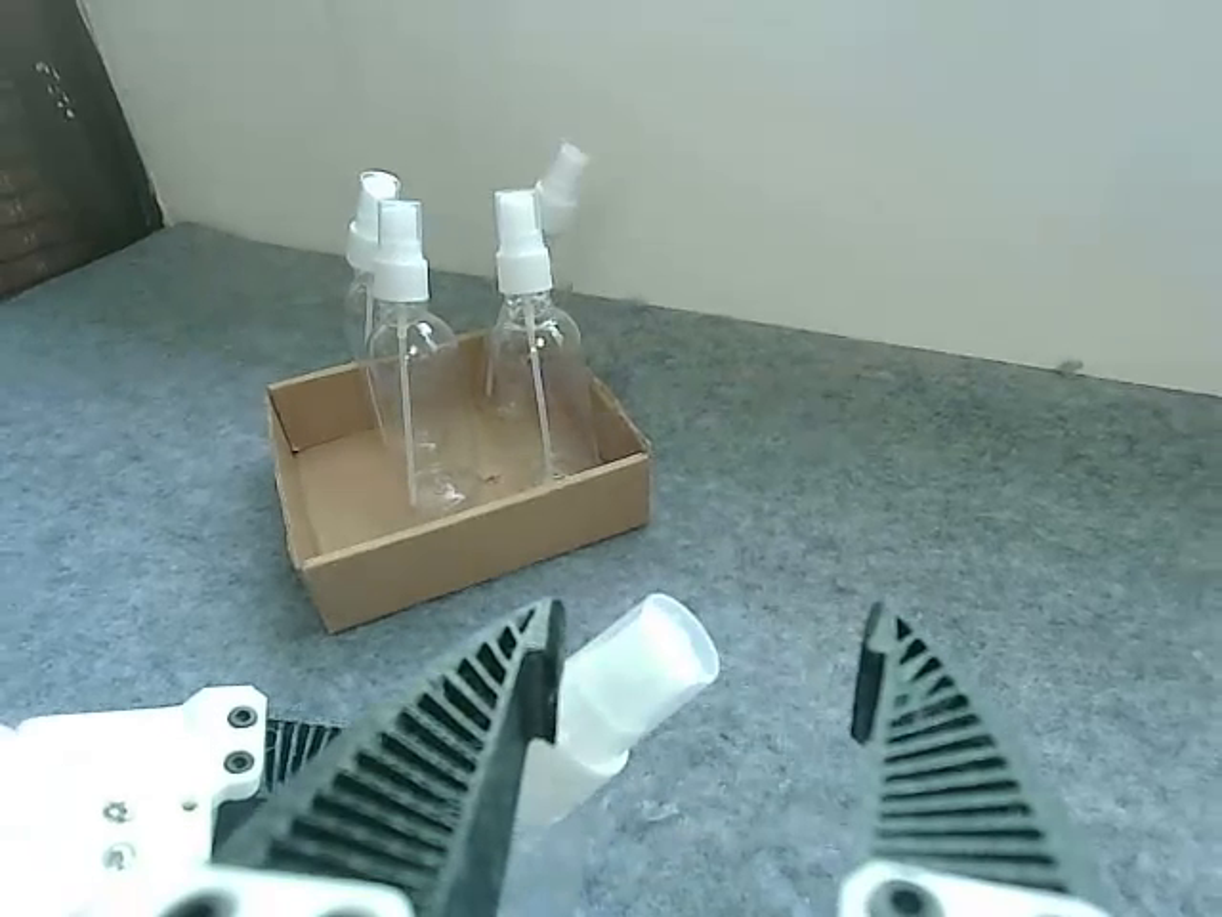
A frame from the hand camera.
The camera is 273 millimeters above the table.
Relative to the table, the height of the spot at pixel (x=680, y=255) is 38 millimeters.
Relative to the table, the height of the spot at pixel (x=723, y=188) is 83 millimeters.
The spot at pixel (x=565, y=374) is 68 millimeters above the table.
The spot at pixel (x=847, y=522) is 0 millimeters above the table.
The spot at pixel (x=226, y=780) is 132 millimeters above the table.
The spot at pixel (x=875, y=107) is 133 millimeters above the table.
